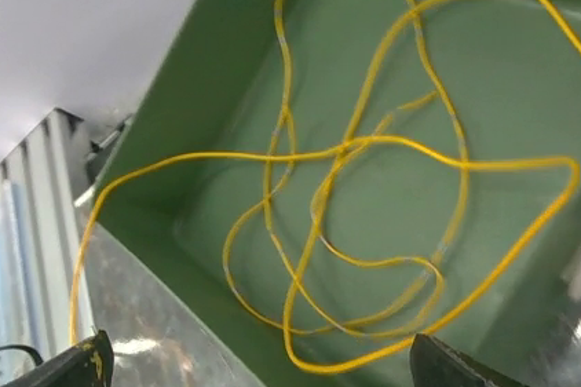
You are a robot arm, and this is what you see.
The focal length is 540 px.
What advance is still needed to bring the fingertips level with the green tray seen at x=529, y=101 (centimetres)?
10.7cm
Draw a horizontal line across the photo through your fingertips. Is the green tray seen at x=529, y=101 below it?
no
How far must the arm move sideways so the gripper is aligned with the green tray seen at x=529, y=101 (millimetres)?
105mm right
